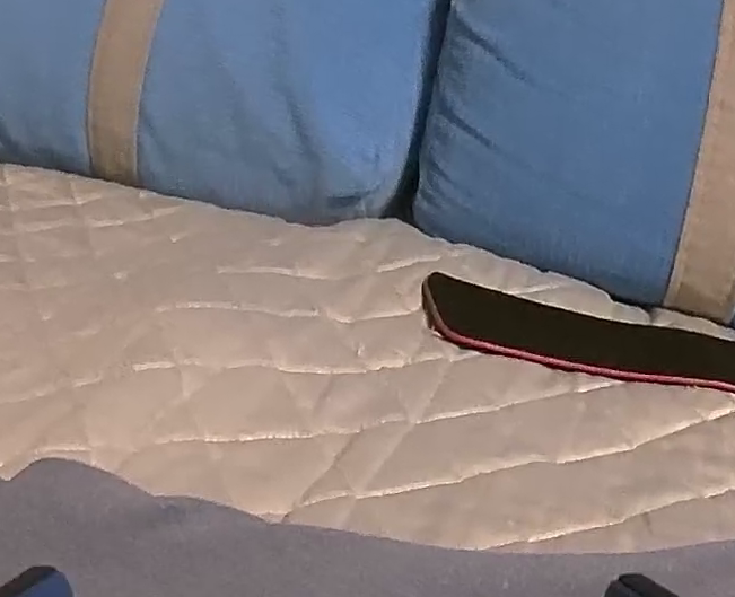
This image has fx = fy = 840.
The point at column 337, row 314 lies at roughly 0.422 metres from the camera.
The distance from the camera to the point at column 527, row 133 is 0.483 metres.
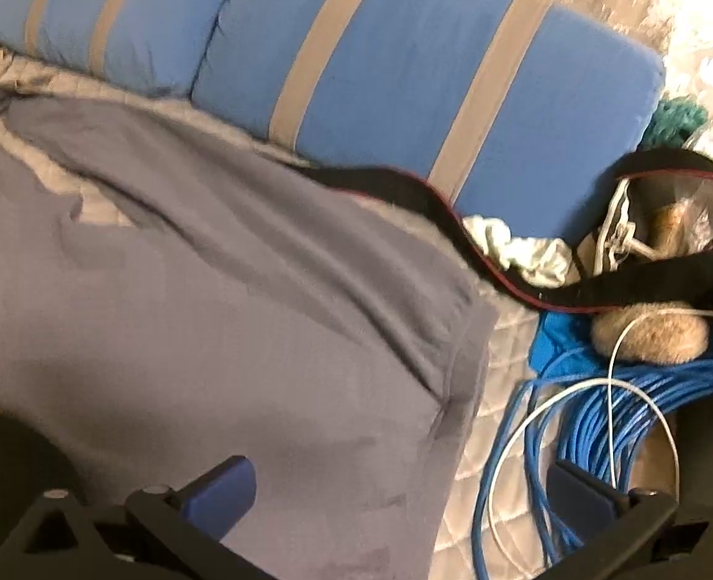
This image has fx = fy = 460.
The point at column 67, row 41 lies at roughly 0.616 metres from the camera.
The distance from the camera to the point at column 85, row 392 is 0.276 metres.
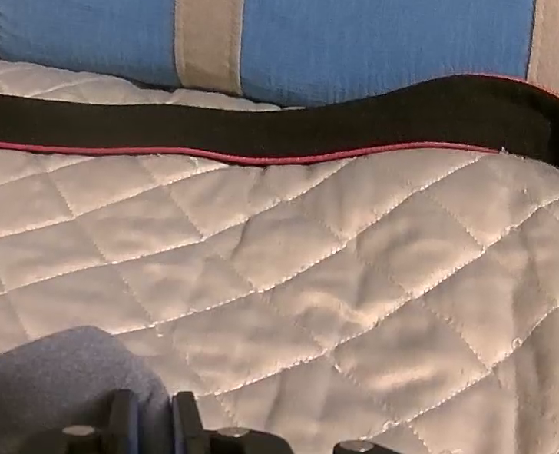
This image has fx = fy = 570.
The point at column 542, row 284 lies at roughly 0.230 metres from the camera.
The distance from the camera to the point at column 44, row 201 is 0.271 metres.
